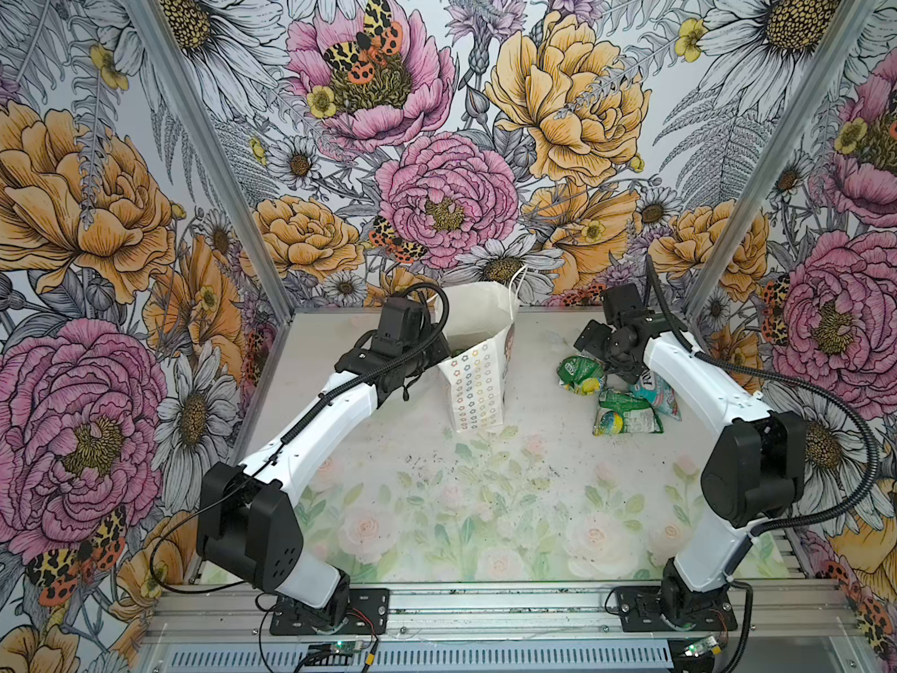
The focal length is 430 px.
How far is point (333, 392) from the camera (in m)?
0.534
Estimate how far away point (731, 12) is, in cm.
74.9
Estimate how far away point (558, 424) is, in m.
1.006
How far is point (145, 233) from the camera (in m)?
0.734
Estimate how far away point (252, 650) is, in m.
0.718
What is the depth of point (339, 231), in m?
1.083
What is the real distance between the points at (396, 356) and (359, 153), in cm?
54.2
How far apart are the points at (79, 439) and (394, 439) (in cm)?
54.1
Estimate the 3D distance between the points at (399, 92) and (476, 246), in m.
0.392
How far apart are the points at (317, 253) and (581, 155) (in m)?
0.700
